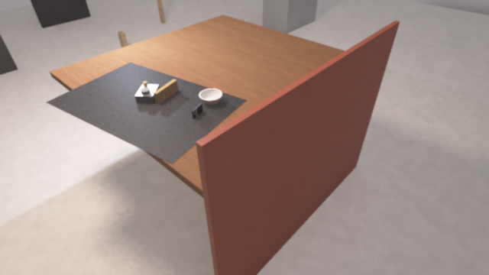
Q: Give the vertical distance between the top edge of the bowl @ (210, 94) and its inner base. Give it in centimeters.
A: 2.5 centimetres.
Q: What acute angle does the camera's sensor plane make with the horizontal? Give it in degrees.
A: 51°.
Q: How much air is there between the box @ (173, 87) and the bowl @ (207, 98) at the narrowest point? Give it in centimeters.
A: 11.7 centimetres.
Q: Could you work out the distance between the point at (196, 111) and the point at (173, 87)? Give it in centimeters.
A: 18.9 centimetres.
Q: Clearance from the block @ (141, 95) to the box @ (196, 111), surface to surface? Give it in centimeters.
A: 17.8 centimetres.
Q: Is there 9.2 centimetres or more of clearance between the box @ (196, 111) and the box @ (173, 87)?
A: Yes.
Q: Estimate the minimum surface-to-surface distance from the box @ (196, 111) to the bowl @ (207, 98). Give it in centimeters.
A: 2.3 centimetres.
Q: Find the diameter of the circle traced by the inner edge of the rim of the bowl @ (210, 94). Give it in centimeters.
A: 7.3 centimetres.
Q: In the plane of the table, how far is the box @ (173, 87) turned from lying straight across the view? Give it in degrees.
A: 62°.
